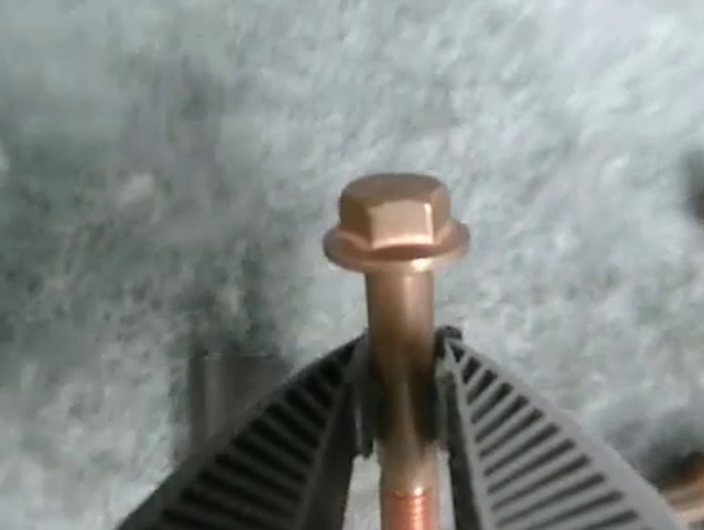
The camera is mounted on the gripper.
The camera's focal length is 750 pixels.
[INFO] camera depth of the spot at pixel [421, 244]: 11.5 cm
[INFO] the spot at pixel [265, 332] camera distance: 16.1 cm
[INFO] the spot at pixel [511, 245] distance from viewpoint: 17.7 cm
[INFO] the spot at pixel [22, 344] range from camera: 15.1 cm
